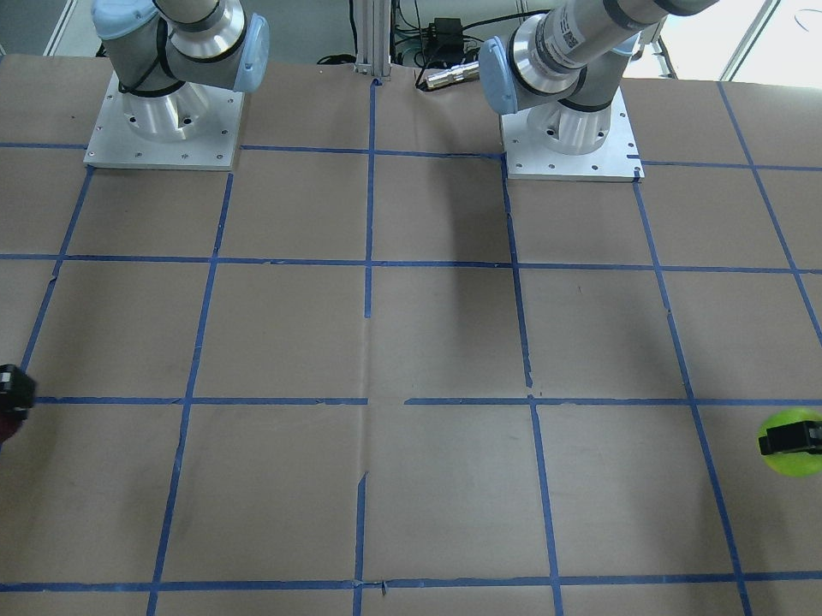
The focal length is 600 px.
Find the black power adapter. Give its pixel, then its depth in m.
(448, 31), 2.249 m
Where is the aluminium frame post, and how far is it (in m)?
(372, 17), 1.092 m
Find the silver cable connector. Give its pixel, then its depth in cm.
(458, 74), 117.6 cm
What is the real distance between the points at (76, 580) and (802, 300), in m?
1.124
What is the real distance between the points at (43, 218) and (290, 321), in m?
0.465
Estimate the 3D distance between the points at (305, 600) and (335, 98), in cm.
87.8
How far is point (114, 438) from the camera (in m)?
0.806
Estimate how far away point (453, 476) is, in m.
0.805
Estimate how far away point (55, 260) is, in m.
0.944
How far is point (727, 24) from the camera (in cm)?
228.6
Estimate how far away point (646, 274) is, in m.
0.987
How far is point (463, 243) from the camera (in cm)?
99.8
